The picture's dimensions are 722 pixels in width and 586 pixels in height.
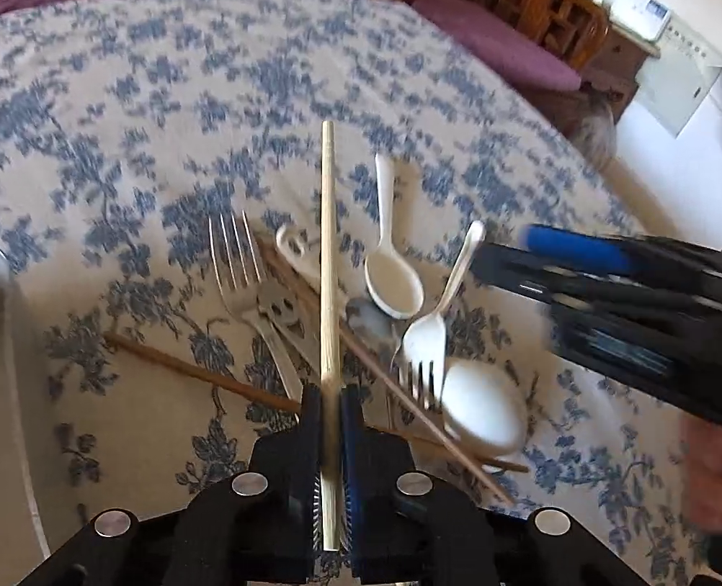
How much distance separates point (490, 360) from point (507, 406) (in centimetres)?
4.6

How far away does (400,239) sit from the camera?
0.279m

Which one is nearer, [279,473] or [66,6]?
[279,473]

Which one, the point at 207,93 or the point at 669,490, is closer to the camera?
the point at 669,490

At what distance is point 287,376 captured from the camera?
199mm

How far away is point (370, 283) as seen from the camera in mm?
243

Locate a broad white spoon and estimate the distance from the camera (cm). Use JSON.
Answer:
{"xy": [480, 410], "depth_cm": 19.6}

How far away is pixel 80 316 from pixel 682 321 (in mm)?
246

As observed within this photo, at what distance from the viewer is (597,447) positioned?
0.752ft

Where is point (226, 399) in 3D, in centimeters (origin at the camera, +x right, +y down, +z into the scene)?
(-6.0, 4.8, 18.8)

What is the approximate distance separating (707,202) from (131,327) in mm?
1849

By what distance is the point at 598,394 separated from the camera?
25.3 cm

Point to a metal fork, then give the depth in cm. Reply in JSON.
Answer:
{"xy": [232, 259], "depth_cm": 23.2}

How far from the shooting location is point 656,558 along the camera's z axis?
0.192 metres

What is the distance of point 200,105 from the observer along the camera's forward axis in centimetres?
30.8

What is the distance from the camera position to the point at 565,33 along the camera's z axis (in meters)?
1.083

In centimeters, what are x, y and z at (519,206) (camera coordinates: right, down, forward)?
(13.2, -7.1, 34.7)

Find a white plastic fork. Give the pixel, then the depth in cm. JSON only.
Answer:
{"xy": [430, 331], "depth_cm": 21.6}

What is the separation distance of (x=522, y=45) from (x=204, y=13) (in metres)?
0.925

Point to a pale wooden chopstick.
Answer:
(327, 230)

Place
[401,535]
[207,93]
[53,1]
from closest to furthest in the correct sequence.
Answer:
[401,535] < [207,93] < [53,1]
